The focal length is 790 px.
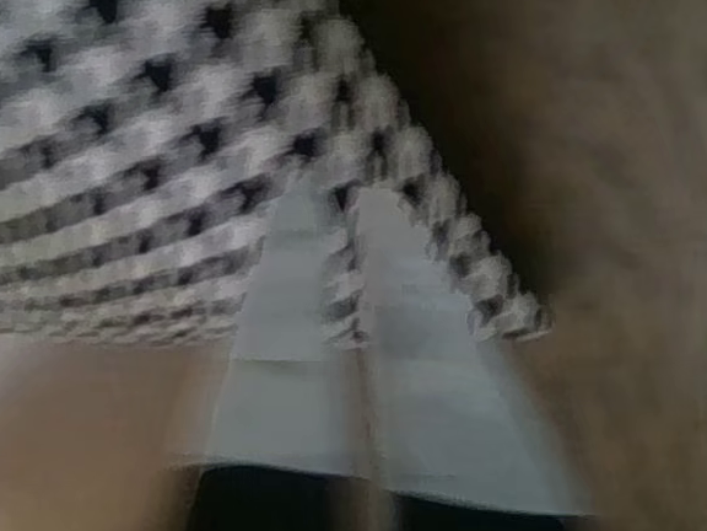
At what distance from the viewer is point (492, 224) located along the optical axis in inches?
15.14

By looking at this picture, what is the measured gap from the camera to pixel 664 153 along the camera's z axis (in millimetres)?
334

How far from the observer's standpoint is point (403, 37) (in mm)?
358

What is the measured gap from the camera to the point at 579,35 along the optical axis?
325 millimetres

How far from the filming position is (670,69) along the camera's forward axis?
0.317 metres

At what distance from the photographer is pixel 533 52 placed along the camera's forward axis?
33.6 centimetres

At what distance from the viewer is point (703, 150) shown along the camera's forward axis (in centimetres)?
32.7

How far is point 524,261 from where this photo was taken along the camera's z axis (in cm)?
38.7
